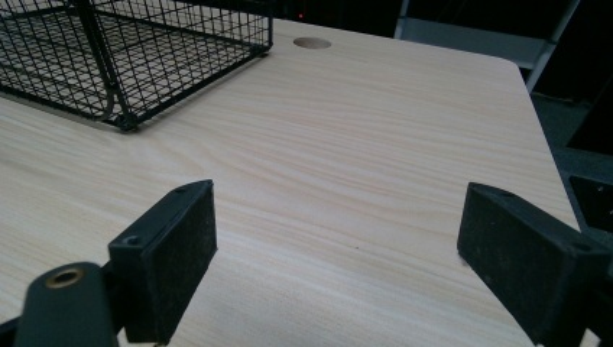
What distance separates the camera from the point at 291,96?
0.286 m

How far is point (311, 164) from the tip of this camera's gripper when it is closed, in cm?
9.8

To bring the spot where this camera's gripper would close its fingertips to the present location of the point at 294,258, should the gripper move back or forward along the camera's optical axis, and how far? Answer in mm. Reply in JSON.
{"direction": "forward", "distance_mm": 39}

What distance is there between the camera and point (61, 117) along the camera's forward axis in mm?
234

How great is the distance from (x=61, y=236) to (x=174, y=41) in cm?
29.3

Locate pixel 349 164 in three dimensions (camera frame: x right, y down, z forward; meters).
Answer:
(0.029, -0.006, 0.212)

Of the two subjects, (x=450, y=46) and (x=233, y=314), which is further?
(x=450, y=46)

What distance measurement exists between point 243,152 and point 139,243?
0.511 ft

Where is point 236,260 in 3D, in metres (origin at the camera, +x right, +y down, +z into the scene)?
(-0.033, 0.042, 0.149)

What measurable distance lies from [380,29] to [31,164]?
202.2cm

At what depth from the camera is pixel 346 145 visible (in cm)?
23.0

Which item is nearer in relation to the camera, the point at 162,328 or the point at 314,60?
the point at 162,328

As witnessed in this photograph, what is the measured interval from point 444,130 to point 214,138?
0.593 ft

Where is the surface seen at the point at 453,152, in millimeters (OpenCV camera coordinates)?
(108, -15, 231)

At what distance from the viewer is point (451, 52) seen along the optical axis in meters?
0.418

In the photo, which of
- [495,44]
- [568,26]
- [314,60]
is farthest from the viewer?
[495,44]

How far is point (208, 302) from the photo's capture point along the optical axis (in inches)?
5.19

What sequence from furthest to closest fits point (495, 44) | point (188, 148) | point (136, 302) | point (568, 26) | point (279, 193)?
point (495, 44), point (568, 26), point (188, 148), point (279, 193), point (136, 302)

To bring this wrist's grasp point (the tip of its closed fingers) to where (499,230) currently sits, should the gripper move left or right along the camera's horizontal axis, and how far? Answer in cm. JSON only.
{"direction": "right", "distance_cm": 4.0}

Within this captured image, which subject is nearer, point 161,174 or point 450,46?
point 161,174

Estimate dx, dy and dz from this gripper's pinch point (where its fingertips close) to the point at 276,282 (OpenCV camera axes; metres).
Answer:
(-0.022, 0.043, 0.029)

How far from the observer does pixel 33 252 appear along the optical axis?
0.145 metres

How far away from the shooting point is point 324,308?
0.437 feet

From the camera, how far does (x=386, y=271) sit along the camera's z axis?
149 millimetres

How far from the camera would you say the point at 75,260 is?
0.144 meters

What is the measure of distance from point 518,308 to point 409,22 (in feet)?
6.821

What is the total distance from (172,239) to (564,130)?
2115mm
